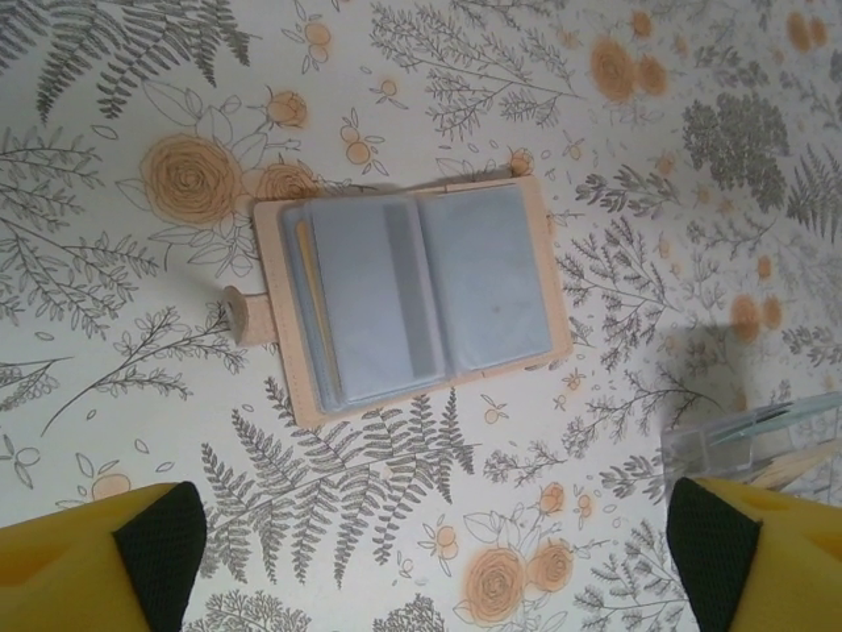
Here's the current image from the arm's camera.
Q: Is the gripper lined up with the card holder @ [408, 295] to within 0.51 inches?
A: No.
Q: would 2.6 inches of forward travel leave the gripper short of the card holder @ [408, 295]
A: Yes.
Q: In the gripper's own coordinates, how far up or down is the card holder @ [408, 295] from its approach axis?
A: 1.2 inches down.
